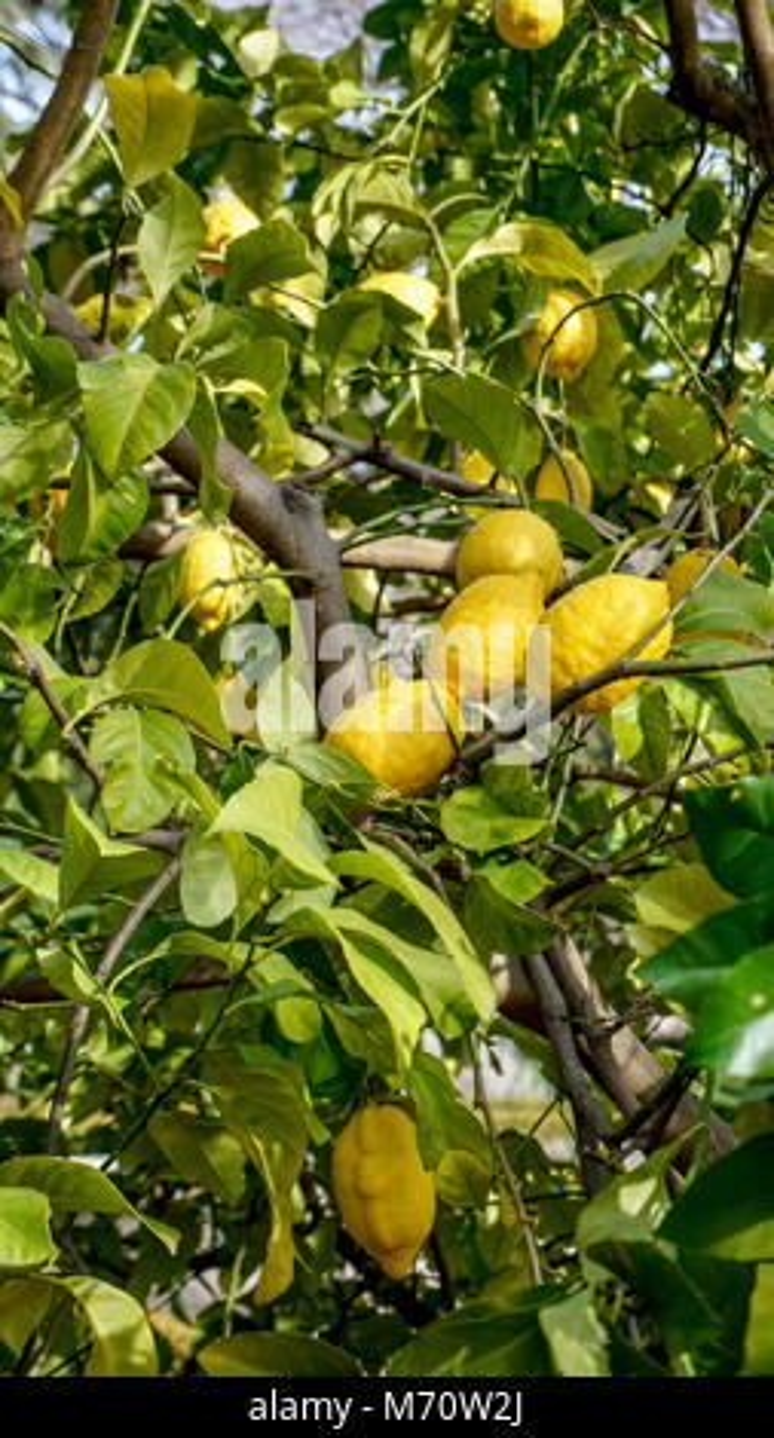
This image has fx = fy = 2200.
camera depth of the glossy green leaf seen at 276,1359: 1053 millimeters
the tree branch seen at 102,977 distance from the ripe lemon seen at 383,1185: 219 millimeters
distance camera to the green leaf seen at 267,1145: 1104 millimeters
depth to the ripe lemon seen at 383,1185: 1204 millimeters
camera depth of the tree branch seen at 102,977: 1094 millimeters
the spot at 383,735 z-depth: 1198 millimeters
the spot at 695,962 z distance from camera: 814 millimeters
